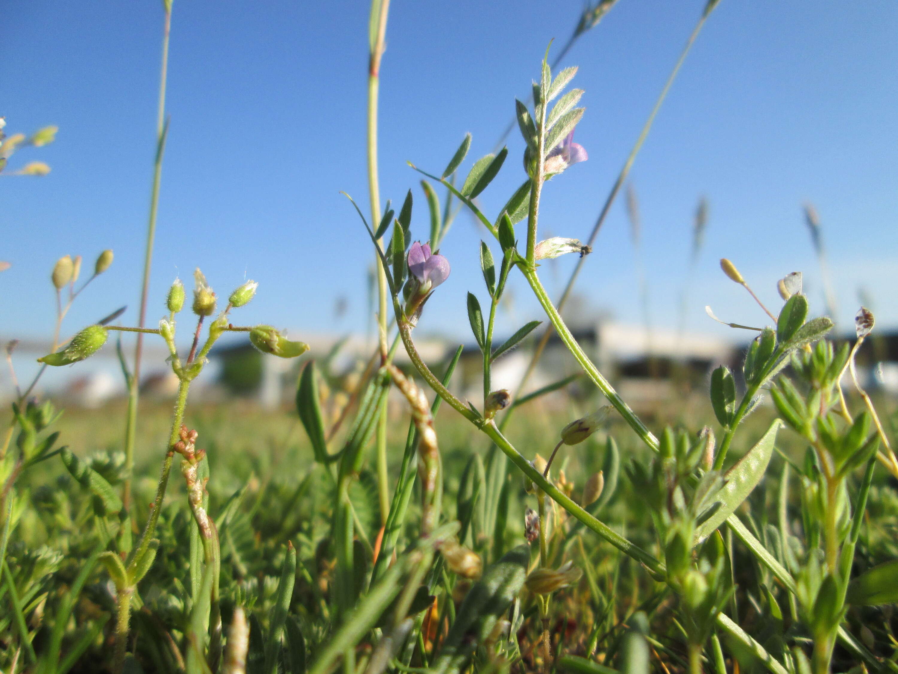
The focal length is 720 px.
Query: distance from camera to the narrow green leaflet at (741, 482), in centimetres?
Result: 7.3 centimetres.
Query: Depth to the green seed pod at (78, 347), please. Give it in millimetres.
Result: 80 millimetres.
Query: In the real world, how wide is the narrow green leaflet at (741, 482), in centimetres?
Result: 0.3 centimetres.
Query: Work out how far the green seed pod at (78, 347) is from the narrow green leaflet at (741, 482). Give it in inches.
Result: 2.9 inches.
